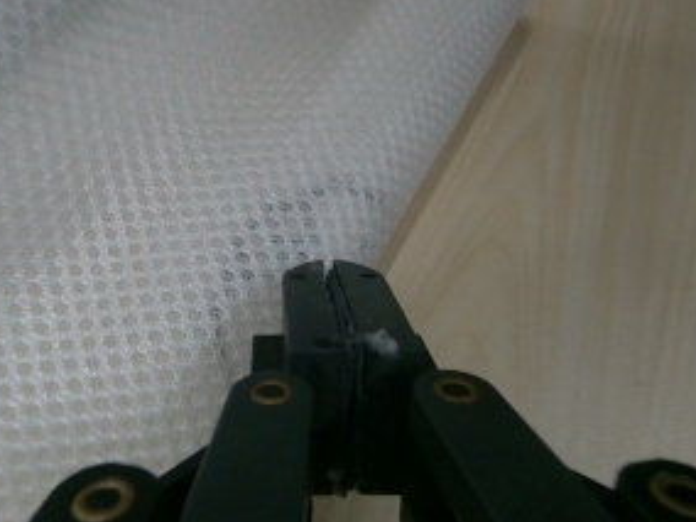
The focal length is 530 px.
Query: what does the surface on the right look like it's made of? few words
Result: Light wood or wood laminate
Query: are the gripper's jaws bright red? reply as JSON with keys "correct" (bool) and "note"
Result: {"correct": false, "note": "The gripper's jaws are black, not bright red."}
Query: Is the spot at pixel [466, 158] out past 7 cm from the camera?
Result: Yep
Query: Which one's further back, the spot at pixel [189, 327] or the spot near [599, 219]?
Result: The spot near [599, 219]
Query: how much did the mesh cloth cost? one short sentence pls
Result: I can't tell the cloth's price from a photo.
